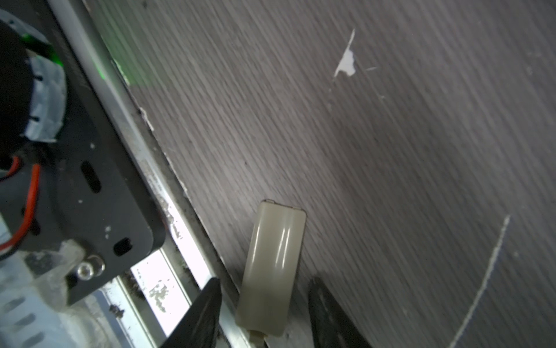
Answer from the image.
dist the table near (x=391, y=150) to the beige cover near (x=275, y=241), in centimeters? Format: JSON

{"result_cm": 6.8}

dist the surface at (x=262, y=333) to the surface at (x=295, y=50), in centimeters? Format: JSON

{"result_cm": 13.0}

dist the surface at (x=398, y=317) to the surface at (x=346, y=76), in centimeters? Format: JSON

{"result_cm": 11.0}

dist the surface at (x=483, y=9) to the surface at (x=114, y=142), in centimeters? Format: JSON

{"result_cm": 17.9}

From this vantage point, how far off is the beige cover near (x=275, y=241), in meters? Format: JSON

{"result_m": 0.096}

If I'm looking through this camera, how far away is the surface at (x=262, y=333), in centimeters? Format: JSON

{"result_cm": 9.5}

